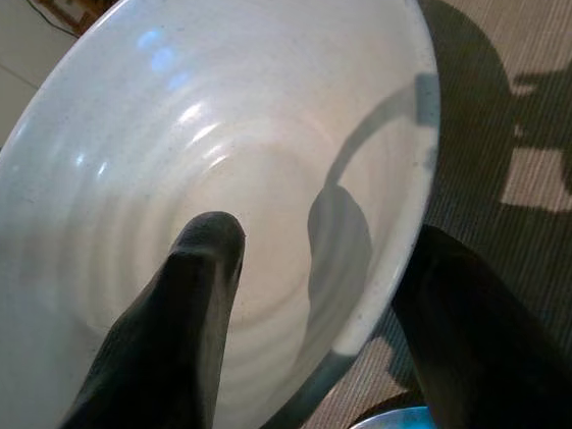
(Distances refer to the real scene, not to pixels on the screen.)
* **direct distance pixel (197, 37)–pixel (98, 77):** 4.5 centimeters
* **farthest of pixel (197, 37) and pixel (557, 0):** pixel (197, 37)
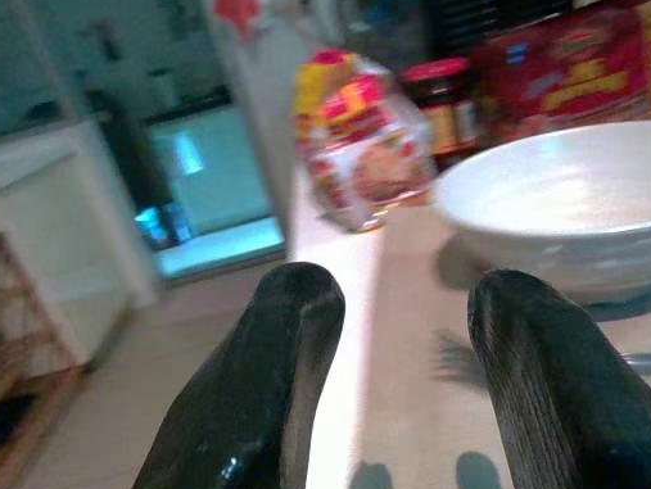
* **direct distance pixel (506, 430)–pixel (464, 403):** 14.8 centimeters
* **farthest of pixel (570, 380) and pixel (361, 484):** pixel (361, 484)
